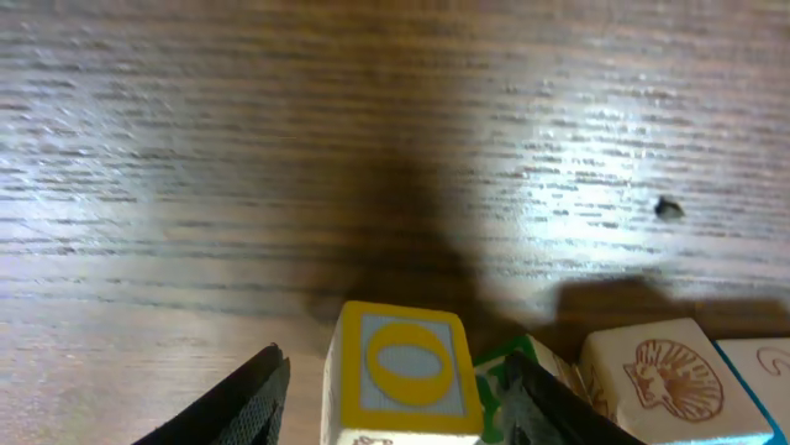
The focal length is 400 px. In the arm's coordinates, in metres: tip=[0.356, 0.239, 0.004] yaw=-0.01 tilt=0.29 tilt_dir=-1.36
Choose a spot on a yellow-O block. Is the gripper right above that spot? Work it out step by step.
Yellow-O block: pixel (401, 359)
Where the gripper would land: (388, 325)
Gap right in the picture ≈ 0.002 m
Gap up in the picture ≈ 0.012 m (measured in the arm's xy plane; from this camera angle, the point appears below the landing spot)
Picture right, in the arm's axes = (cos(yaw), sin(yaw)) = (cos(-0.01), sin(-0.01)) = (1.000, -0.010)
Picture up, in the arm's axes = (-sin(yaw), cos(yaw)) = (0.010, 1.000)
Move = gap right × picture right + gap up × picture up = 0.002 × (1.000, -0.010) + 0.012 × (0.010, 1.000) = (0.002, 0.012) m
Target = tip + move = (0.356, 0.239) + (0.002, 0.012) = (0.358, 0.251) m
Distance to move = √(0.002² + 0.012²) = 0.012 m
Lined up (within 0.02 m)? 0.012 < 0.02, so yes
